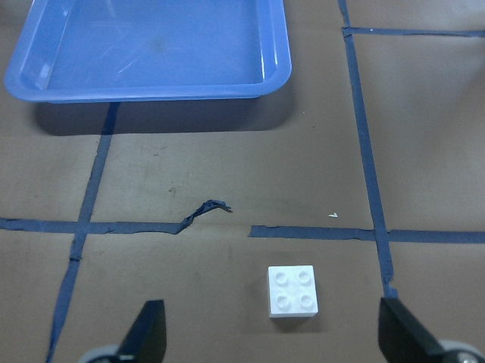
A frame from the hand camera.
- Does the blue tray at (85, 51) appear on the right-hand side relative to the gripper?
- no
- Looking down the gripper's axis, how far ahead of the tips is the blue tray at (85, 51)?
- ~24 cm
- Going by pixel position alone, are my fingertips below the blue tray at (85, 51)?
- yes
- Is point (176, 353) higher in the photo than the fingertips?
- no
